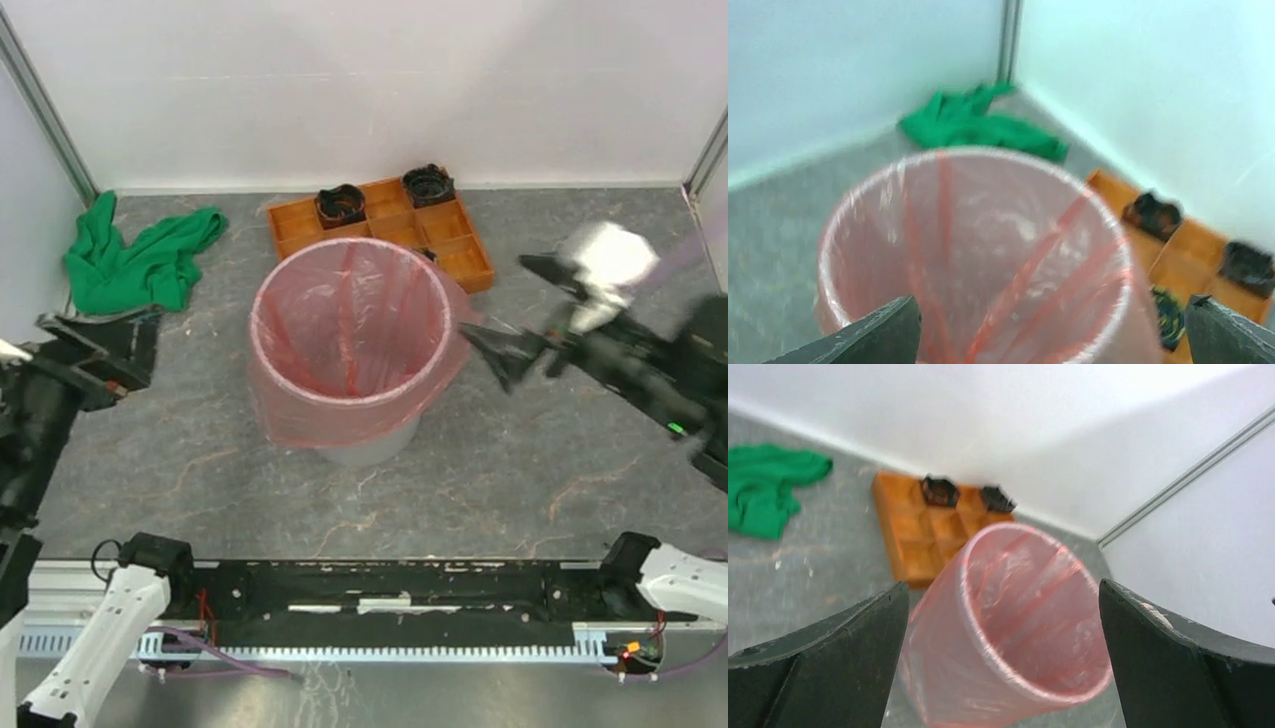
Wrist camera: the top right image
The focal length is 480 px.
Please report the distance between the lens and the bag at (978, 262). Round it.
51 centimetres

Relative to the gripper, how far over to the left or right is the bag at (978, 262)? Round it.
left: 8 centimetres

